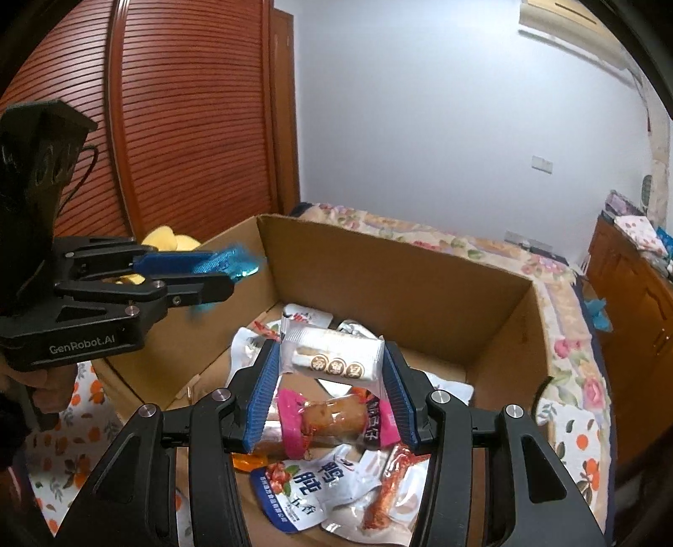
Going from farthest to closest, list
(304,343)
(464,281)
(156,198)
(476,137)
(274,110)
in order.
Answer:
(476,137) → (274,110) → (156,198) → (464,281) → (304,343)

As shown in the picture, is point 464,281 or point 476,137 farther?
point 476,137

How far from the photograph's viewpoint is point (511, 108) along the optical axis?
3.626 ft

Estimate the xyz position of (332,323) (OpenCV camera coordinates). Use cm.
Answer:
(0.2, 5.4, 30.8)

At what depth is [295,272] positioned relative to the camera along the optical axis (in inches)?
12.04

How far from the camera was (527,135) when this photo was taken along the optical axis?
114.7 cm

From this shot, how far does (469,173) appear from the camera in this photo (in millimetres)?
1522

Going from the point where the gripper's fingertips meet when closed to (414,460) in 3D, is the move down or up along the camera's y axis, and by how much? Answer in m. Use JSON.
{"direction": "down", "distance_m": 0.105}

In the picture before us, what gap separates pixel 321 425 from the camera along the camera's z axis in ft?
0.571

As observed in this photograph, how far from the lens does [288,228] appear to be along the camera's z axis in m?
0.280

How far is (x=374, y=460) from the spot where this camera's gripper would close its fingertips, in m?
0.116

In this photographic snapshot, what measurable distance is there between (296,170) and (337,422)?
218.2cm

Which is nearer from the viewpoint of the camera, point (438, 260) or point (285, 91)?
point (438, 260)

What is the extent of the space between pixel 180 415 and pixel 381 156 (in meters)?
2.002

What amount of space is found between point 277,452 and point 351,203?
2.097m

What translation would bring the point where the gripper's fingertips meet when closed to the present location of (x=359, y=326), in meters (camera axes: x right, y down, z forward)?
(0.031, 0.018, 0.159)

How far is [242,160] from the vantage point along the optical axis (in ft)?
3.122

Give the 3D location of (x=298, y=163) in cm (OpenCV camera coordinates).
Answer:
(-27.9, -100.3, 209.1)

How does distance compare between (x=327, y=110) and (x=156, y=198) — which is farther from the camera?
(x=327, y=110)

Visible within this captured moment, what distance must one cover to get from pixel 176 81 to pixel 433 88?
5.098 ft

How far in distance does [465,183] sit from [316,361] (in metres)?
1.887

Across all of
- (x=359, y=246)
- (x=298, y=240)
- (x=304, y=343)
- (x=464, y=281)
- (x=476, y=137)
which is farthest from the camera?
(x=476, y=137)

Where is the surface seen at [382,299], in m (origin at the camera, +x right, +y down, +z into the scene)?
(0.054, 0.022, 0.262)

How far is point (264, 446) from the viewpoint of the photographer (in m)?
0.169

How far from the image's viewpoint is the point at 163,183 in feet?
2.212

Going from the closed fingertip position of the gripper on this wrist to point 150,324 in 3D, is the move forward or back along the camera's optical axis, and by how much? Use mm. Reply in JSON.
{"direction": "back", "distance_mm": 35}

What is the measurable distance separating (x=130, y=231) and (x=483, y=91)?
2.034 metres
